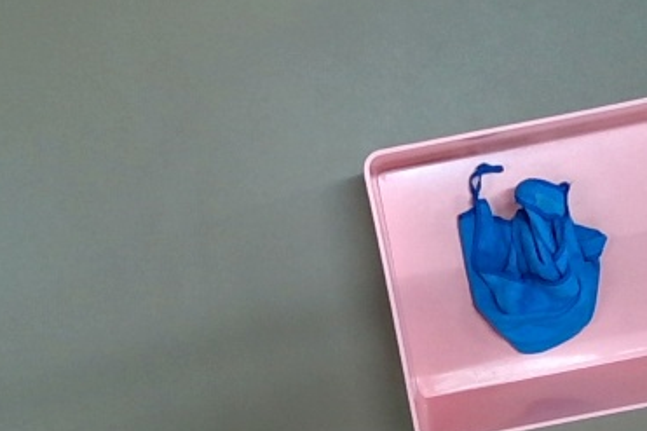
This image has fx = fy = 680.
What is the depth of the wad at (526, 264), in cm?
60.5
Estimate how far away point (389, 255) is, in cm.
56.8
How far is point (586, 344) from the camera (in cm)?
63.1
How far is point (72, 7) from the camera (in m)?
0.590
